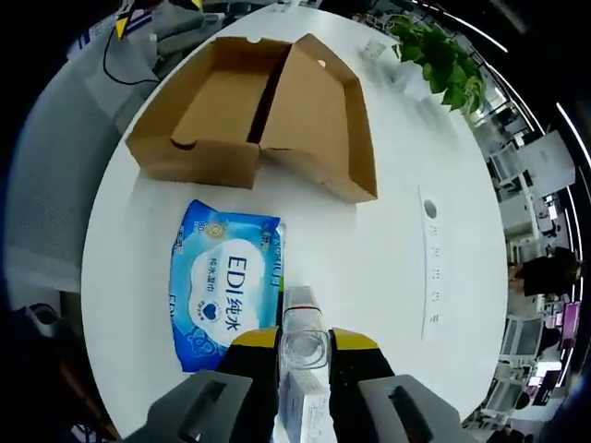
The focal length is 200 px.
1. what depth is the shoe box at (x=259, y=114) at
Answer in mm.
265 mm, roughly.
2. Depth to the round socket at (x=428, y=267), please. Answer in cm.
Somewhere near 30.0 cm.
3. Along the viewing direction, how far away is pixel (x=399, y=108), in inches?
Depth: 15.7 in.
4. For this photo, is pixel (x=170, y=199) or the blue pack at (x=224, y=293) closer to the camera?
It looks like the blue pack at (x=224, y=293) is nearer.
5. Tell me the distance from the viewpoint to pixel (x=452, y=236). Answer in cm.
The depth is 34.2 cm.
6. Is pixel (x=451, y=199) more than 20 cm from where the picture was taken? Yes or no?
Yes.
